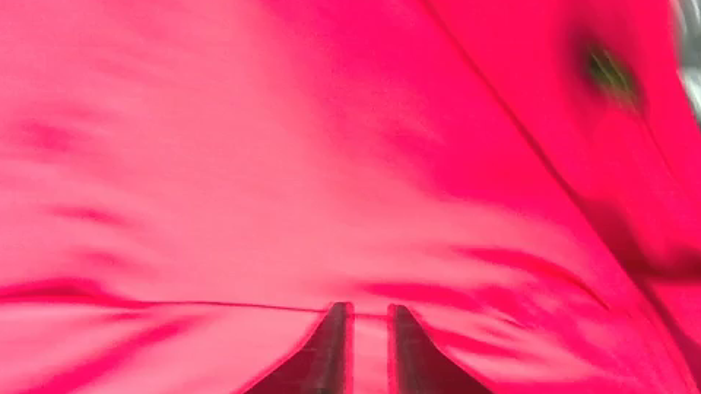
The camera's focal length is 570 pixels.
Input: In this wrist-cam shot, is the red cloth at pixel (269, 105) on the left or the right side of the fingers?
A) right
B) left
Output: B) left
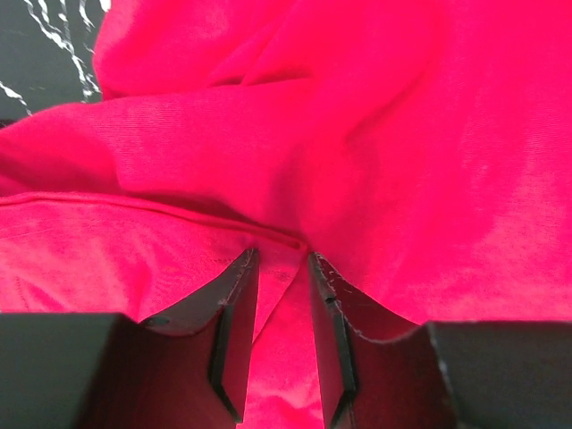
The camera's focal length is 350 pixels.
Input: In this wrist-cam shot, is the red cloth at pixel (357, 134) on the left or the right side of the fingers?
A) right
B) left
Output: A) right
